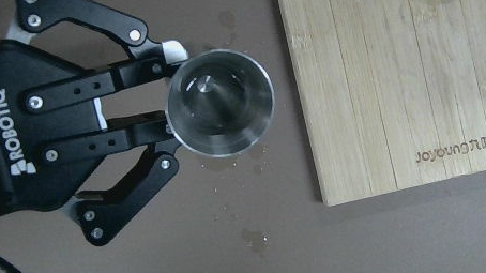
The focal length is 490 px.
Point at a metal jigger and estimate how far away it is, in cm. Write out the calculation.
Pixel: (219, 105)
Endpoints: (212, 155), (229, 50)
Apparent size = √((229 − 212)² + (155 − 50)²) = 106 px
True size ≈ 4.6 cm
Depth = focal length × true size ÷ apparent size = 490 × 4.6 ÷ 106 = 21.3 cm
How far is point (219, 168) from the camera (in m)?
0.436
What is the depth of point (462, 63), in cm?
43.1
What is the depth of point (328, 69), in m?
0.425
